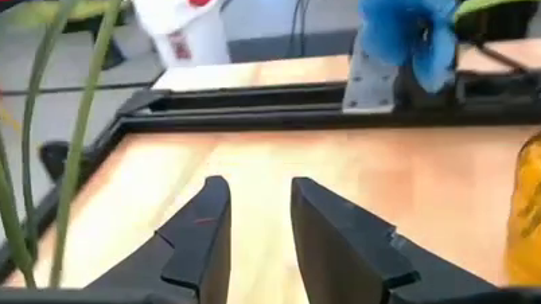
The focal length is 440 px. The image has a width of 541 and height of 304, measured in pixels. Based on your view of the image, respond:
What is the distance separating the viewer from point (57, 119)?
259.8 centimetres

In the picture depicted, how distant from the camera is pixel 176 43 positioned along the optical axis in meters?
2.171

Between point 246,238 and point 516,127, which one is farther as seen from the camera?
point 516,127

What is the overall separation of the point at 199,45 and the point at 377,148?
6.197 ft

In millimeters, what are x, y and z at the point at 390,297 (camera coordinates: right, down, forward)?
(16, 19, 61)

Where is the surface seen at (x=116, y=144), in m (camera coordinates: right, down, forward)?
(-0.195, -0.009, 0.533)

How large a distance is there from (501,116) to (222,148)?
0.274m

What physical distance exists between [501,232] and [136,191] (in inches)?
12.96

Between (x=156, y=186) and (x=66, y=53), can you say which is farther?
(x=66, y=53)

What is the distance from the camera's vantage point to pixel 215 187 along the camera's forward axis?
9.9 centimetres

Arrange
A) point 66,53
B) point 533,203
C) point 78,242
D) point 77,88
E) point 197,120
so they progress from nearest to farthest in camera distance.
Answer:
1. point 533,203
2. point 78,242
3. point 197,120
4. point 77,88
5. point 66,53

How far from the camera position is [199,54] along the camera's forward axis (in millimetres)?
2207

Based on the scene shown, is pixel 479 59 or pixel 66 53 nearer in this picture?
pixel 479 59

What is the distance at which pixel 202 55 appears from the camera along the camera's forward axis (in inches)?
87.52

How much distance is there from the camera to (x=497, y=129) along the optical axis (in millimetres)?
424

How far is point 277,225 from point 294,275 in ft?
0.177

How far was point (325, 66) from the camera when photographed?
0.568 meters

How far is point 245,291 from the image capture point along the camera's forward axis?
0.329m

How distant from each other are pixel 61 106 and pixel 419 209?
2.829 m

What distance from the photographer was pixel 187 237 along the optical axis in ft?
0.243

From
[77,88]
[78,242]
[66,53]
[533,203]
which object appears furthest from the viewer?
[66,53]

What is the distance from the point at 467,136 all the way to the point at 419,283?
39.7 centimetres

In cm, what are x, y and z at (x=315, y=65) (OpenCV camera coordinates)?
(5.7, -11.5, 57.9)
